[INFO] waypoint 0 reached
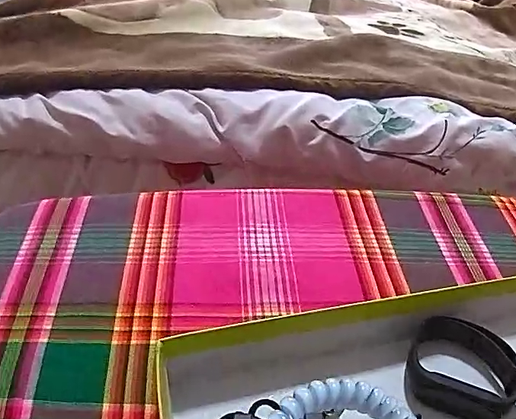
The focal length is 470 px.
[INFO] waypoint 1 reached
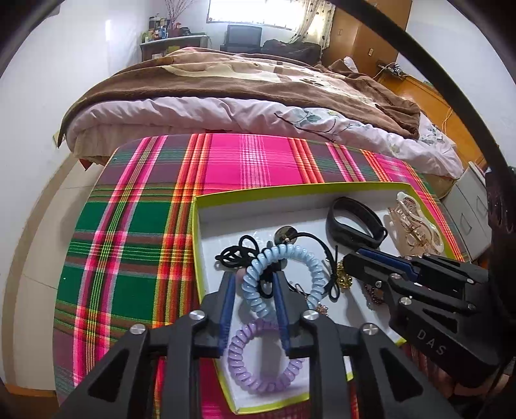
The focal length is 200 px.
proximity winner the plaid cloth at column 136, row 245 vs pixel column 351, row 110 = plaid cloth at column 136, row 245
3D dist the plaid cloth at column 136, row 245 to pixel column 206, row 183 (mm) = 98
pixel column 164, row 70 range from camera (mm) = 511
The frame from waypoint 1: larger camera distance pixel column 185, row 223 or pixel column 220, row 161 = pixel column 220, row 161
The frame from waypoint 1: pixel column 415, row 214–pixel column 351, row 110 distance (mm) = 706
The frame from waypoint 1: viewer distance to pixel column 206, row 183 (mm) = 203
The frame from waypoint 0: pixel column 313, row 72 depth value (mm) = 707
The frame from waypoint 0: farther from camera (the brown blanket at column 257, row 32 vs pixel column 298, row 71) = brown blanket at column 257, row 32
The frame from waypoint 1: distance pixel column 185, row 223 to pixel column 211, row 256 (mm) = 41
